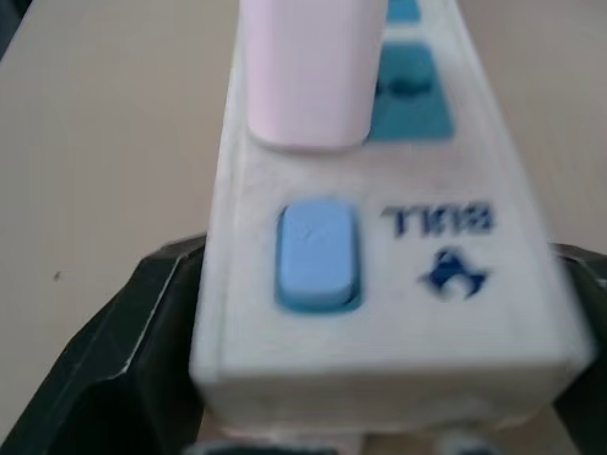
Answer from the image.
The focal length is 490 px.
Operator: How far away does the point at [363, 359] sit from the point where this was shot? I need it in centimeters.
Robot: approximately 6.6 centimeters
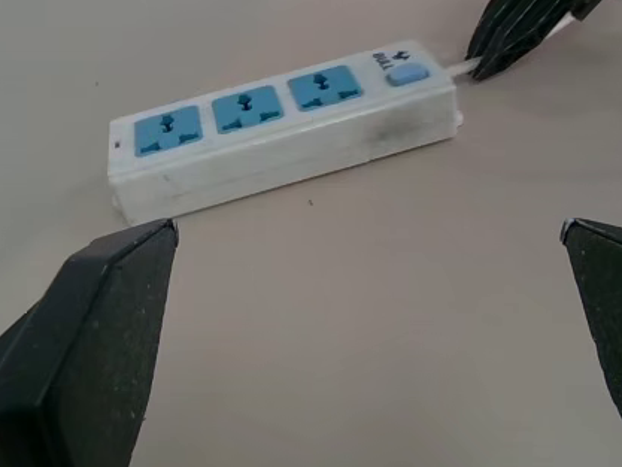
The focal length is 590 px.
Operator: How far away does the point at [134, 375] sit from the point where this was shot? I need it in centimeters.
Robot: approximately 8.2 centimeters
